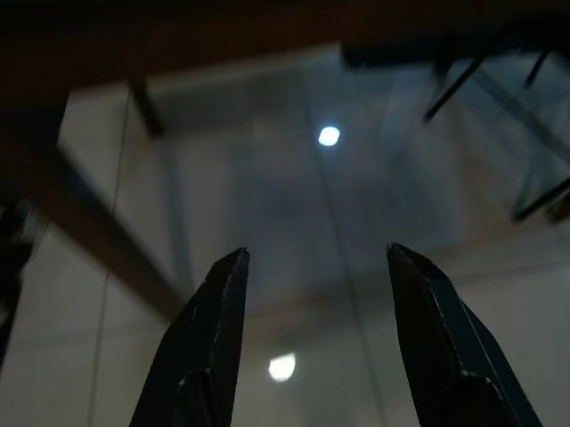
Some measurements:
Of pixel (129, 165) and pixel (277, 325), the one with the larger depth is pixel (129, 165).
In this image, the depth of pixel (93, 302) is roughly 831 millimetres.
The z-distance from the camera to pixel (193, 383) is 68 millimetres.
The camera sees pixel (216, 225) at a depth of 917 millimetres.
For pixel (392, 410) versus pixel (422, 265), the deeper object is pixel (392, 410).
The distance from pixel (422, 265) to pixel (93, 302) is 894 millimetres.
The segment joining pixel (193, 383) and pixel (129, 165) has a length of 1044 millimetres.
